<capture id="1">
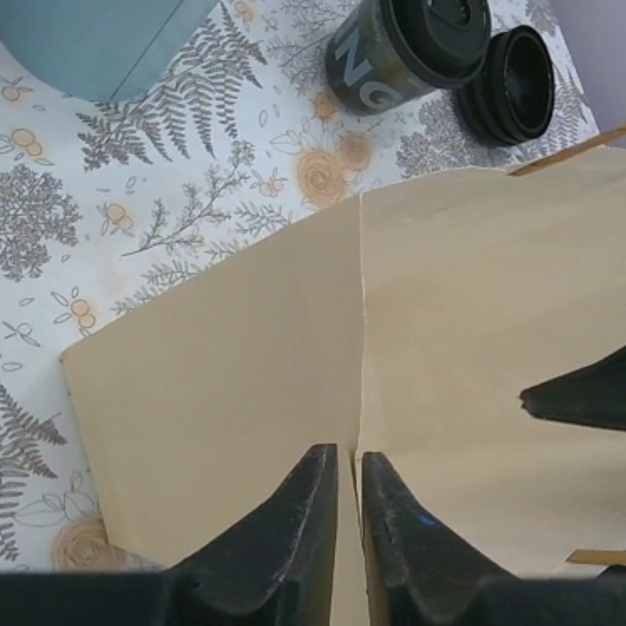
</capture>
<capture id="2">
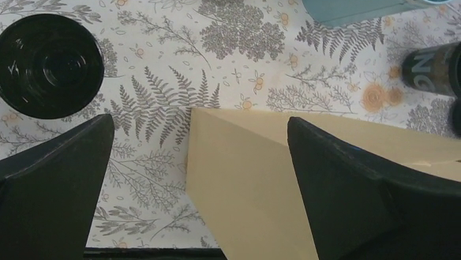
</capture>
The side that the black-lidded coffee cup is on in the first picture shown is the right.
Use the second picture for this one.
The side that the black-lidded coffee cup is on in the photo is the right.
